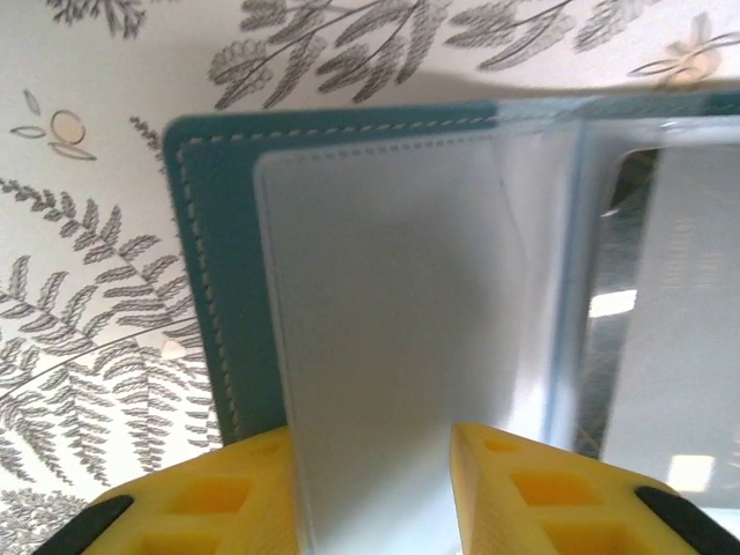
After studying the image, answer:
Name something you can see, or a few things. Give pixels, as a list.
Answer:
- clear sleeve (393, 313)

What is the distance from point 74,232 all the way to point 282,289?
0.216 ft

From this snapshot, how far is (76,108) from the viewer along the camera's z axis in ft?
0.319

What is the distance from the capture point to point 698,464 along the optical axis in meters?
0.105

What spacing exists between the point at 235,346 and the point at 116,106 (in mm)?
60

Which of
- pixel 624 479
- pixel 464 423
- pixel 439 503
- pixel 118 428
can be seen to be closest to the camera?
pixel 624 479

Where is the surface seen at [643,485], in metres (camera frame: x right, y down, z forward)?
(0.038, 0.029, 0.063)

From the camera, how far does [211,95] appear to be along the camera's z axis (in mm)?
94

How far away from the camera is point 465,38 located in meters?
0.086

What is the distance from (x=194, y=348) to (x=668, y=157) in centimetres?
11.7

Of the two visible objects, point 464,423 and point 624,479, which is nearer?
point 624,479

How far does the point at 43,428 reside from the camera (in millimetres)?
134

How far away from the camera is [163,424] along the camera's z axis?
0.130m

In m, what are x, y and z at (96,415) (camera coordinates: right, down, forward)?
(-0.081, 0.040, 0.131)

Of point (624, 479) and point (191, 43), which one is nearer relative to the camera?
point (624, 479)

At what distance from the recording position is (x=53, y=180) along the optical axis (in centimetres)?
10.4

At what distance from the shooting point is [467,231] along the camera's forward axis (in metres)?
0.090
